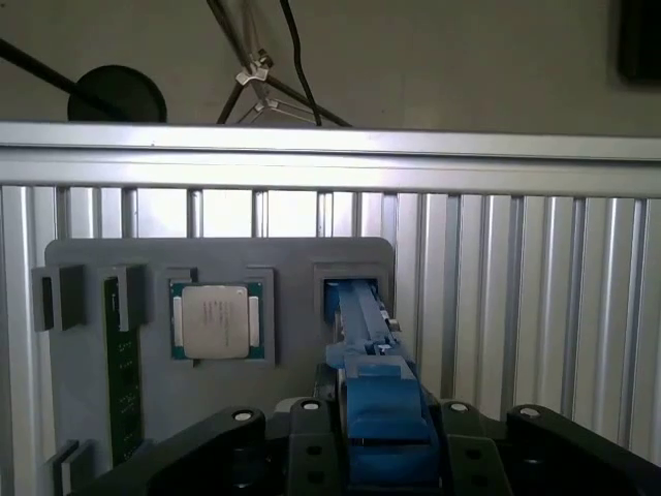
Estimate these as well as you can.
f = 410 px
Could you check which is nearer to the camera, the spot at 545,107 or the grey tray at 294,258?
the grey tray at 294,258
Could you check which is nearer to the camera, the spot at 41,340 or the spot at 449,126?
the spot at 41,340
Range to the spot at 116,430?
22.1 cm
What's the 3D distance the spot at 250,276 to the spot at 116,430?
11.1 cm
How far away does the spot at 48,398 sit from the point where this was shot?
24.5 cm
